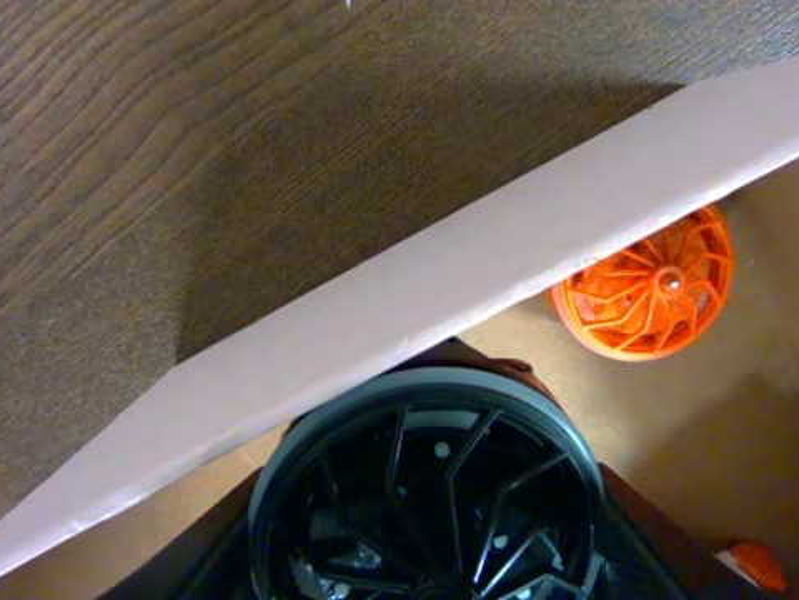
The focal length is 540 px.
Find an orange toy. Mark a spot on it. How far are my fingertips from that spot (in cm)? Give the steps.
Where the fingertips would meet: at (431, 493), depth: about 9.5 cm
Orange toy: at (640, 302), depth: about 15.7 cm
Forward = object depth - fingertip depth = 15.7 - 9.5 = 6.2 cm
Right of the fingertips: about 6.0 cm
Down from the fingertips: about -3.3 cm
Distance = sqrt(forward^2 + right^2 + down^2) = sqrt(6.2^2 + 6.0^2 + (-3.3)^2) = 9.2 cm
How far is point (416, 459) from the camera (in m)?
0.083
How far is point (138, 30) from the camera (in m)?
0.154
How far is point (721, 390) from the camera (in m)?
0.188
